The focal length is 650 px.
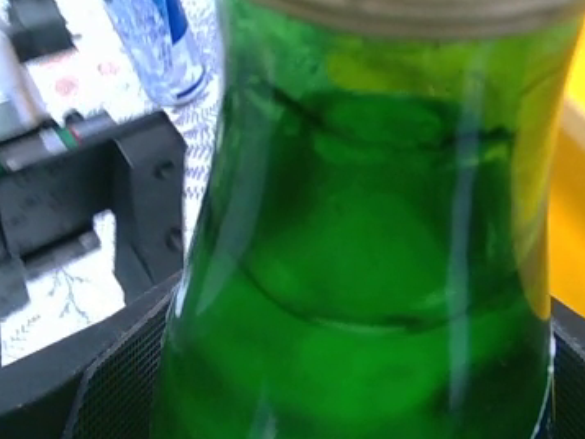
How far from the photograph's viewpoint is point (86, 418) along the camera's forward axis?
89 millimetres

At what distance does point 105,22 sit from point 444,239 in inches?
22.87

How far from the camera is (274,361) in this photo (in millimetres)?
75

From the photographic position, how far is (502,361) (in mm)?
76

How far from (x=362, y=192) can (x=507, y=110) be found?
17 mm

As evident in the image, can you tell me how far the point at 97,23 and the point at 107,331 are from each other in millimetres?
540

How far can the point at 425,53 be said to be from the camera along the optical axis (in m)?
0.057

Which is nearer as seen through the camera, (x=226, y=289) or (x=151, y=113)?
(x=226, y=289)

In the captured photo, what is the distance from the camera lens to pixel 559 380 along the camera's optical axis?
9.8cm

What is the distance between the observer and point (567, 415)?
0.310 ft

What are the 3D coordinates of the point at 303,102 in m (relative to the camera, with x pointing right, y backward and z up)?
(0.001, -0.063, 0.012)

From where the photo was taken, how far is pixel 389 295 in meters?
0.070

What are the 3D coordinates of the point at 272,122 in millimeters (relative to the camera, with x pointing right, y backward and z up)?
(-2, -67, 10)

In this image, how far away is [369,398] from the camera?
73mm

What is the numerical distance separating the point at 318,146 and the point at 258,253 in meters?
0.015

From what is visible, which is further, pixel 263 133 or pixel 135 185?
pixel 135 185

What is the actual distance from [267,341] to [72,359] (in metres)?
0.035

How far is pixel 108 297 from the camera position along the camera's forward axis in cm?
46.8

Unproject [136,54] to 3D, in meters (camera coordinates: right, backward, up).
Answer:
(-0.113, -0.481, 0.121)

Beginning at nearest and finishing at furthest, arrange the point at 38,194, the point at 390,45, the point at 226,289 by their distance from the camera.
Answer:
1. the point at 390,45
2. the point at 226,289
3. the point at 38,194

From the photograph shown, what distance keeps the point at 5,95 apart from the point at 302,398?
0.388 ft

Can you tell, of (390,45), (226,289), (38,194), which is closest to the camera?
(390,45)

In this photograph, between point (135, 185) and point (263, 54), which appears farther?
point (135, 185)
